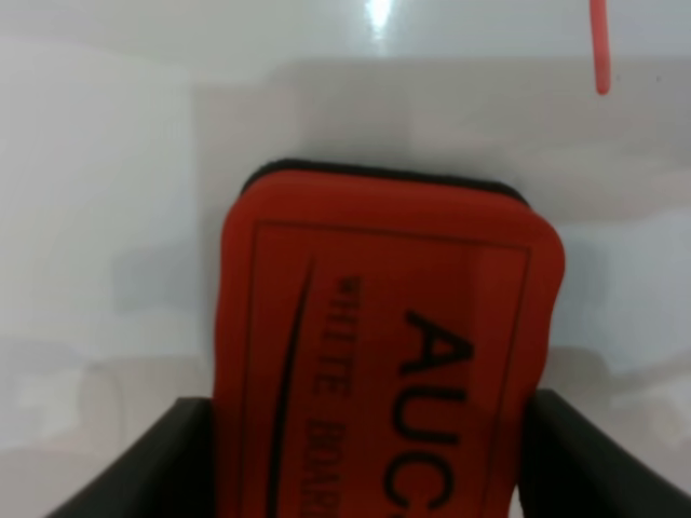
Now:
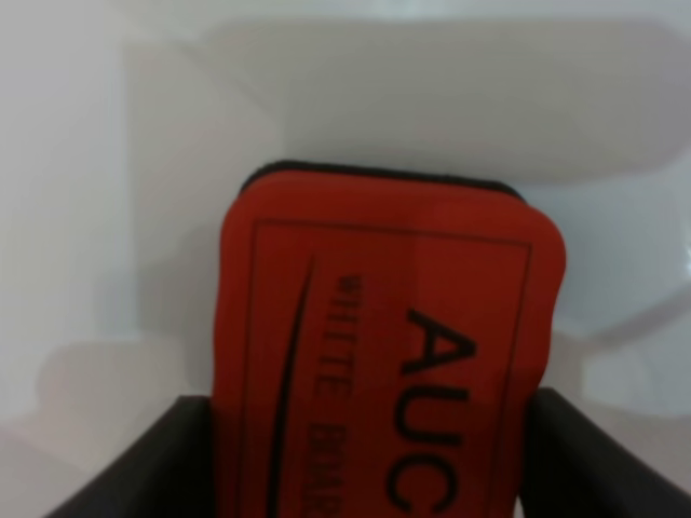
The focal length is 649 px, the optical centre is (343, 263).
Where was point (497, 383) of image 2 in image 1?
moved
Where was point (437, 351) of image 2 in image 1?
moved
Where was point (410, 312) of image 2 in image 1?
moved
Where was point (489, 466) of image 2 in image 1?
moved
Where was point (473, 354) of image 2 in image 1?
moved
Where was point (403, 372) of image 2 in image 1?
moved
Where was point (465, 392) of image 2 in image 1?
moved
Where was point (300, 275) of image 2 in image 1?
moved
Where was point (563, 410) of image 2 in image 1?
on the gripper
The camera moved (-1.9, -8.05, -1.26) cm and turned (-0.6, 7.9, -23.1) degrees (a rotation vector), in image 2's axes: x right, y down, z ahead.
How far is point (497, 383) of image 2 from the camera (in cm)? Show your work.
Match in image 1: it moved, so can't triangulate
Depth by eye ≈ 11.0 cm
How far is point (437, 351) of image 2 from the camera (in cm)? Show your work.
Match in image 1: it moved, so can't triangulate
Depth by eye ≈ 10.9 cm
